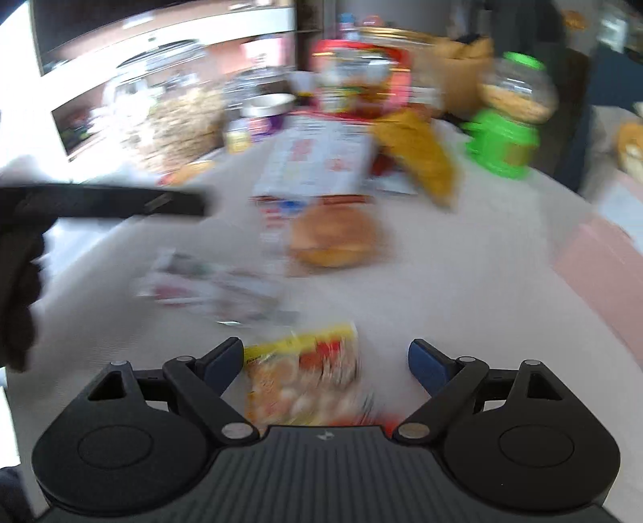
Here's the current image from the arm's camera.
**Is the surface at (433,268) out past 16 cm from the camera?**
yes

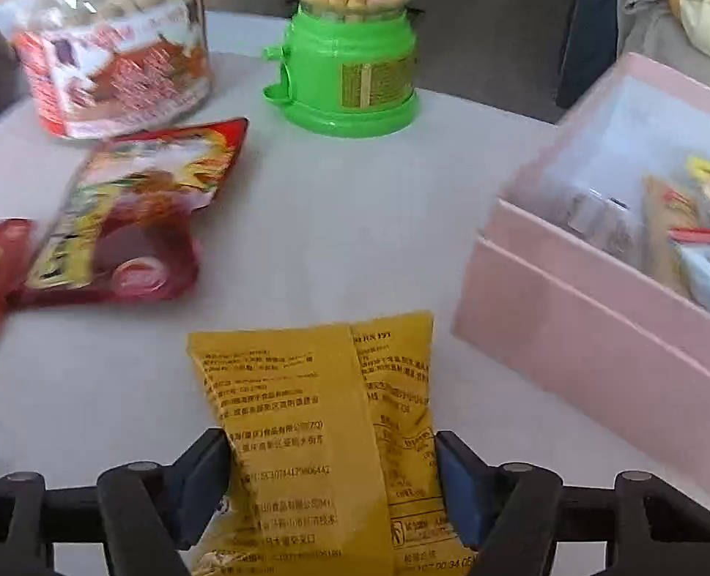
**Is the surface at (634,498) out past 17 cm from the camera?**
no

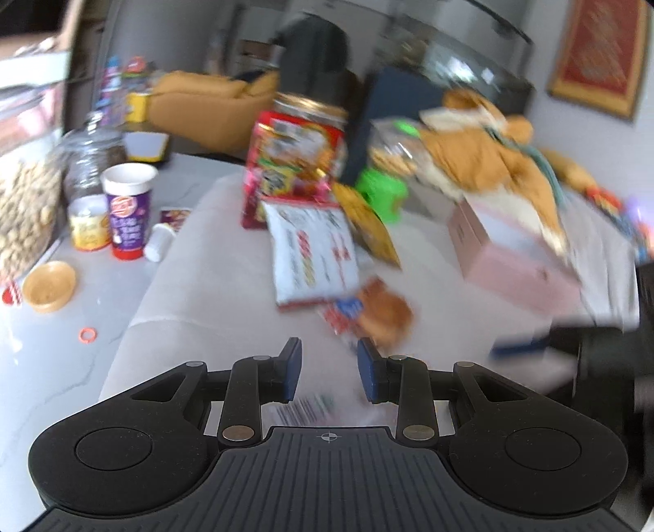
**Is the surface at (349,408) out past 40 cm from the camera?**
no

